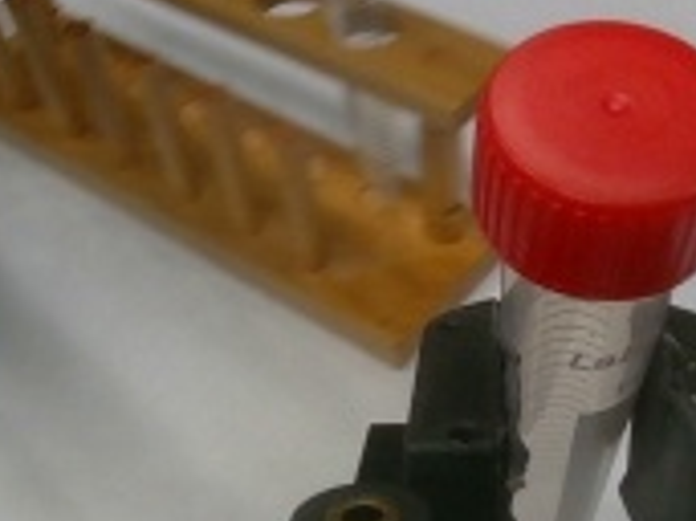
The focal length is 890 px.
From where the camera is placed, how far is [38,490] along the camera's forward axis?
273 millimetres

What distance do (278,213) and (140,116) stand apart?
83mm

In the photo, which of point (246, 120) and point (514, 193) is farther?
point (246, 120)

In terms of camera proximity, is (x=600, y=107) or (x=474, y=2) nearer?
(x=600, y=107)

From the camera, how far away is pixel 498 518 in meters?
0.072

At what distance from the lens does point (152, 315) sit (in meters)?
0.319

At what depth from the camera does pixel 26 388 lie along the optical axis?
0.301m

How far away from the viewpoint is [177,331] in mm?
313

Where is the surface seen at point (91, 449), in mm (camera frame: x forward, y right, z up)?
(282, -77, -59)

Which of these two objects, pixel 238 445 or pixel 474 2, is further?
pixel 474 2

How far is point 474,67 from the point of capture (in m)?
0.260

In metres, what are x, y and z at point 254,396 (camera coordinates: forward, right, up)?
(0.291, -0.029, -0.044)

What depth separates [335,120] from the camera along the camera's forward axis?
0.388 metres

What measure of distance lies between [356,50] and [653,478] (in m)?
0.206

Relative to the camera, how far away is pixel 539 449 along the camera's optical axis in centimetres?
8.6

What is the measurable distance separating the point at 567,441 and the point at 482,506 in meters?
0.016

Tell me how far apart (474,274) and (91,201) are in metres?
0.154

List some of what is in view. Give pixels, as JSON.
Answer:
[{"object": "clear tube", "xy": [580, 396]}]
